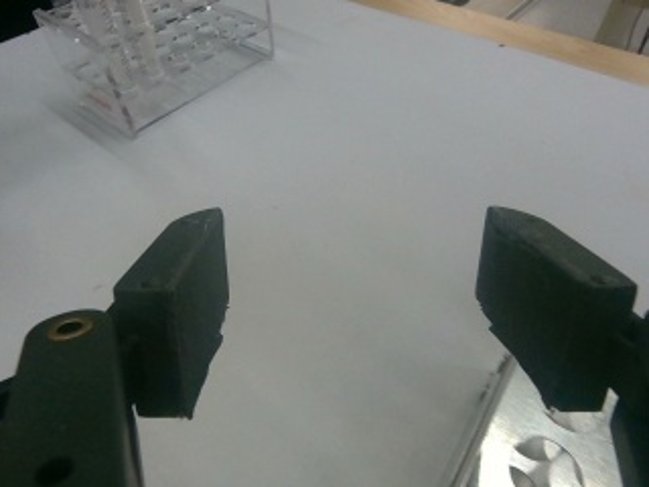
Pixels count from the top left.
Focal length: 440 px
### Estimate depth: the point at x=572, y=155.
30.9 centimetres

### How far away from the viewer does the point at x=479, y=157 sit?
31.0 centimetres

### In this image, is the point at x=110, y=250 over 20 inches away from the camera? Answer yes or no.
no

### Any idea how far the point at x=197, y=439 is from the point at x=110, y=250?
12.9 centimetres

